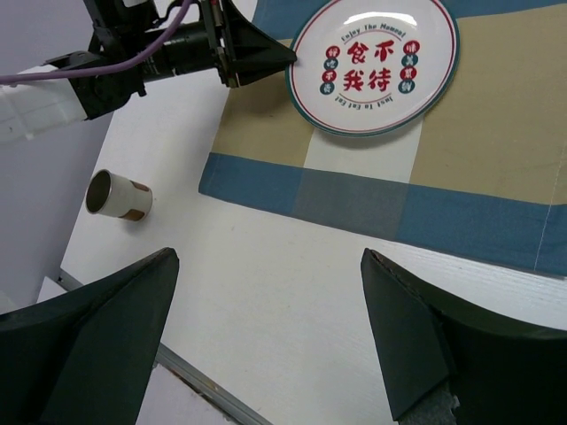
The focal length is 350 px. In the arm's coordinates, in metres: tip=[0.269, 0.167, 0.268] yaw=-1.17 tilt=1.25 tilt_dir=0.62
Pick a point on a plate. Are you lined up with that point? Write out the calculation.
Plate: pixel (376, 62)
Going straight down, the gripper lands at: (412, 296)
Error right in the image ≈ -0.010 m
Error up in the image ≈ 0.281 m
Image right, in the arm's axes = (cos(yaw), sin(yaw)) = (cos(-1.17), sin(-1.17)) = (0.390, -0.921)
Image up, in the arm's axes = (-sin(yaw), cos(yaw)) = (0.921, 0.390)
Move = error right × image right + error up × image up = -0.010 × (0.390, -0.921) + 0.281 × (0.921, 0.390) = (0.255, 0.119) m
Goal = tip + move = (0.269, 0.167) + (0.255, 0.119) = (0.524, 0.286) m
Length of the move = √(0.255² + 0.119²) = 0.281 m
Lined up (within 0.02 m)? 0.281 ≥ 0.02, so no
